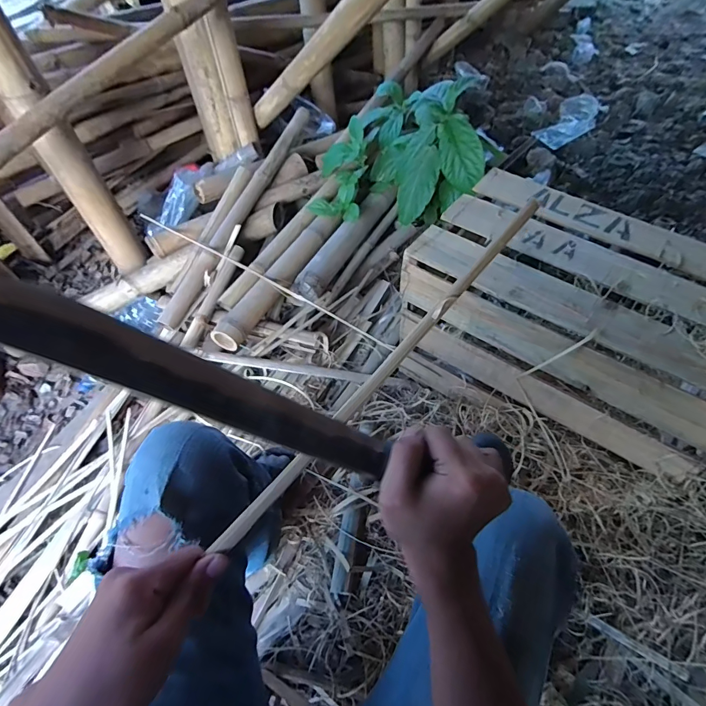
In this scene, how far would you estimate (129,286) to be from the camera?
117.6cm

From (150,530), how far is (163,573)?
131mm

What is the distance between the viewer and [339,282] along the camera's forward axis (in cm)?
112.2

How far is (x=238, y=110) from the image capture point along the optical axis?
4.210ft

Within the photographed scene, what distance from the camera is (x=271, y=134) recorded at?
1.418m

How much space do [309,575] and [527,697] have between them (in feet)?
1.617

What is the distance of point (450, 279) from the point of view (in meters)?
0.695

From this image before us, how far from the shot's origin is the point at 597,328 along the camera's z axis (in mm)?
598

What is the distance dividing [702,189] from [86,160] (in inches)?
75.71

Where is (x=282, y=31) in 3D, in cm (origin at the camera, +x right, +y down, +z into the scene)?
(-23.1, -107.9, 144.1)

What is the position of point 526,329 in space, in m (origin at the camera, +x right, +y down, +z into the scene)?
(0.292, -0.037, 0.654)

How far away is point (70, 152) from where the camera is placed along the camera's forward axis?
1029 millimetres

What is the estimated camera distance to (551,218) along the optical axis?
0.774m

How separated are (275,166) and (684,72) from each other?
204.4cm

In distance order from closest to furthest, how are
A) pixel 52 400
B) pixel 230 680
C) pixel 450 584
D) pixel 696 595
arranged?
pixel 450 584 → pixel 230 680 → pixel 696 595 → pixel 52 400

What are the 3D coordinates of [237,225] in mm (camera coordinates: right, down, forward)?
(-317, -348, 1148)

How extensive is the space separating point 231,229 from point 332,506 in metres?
0.815

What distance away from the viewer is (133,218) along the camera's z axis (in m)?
1.460

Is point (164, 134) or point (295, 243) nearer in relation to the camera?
point (295, 243)

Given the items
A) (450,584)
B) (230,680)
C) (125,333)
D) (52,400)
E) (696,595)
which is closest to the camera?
(125,333)

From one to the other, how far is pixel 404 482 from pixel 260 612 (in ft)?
2.073

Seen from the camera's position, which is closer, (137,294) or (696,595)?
(696,595)

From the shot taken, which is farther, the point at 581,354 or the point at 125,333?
the point at 581,354
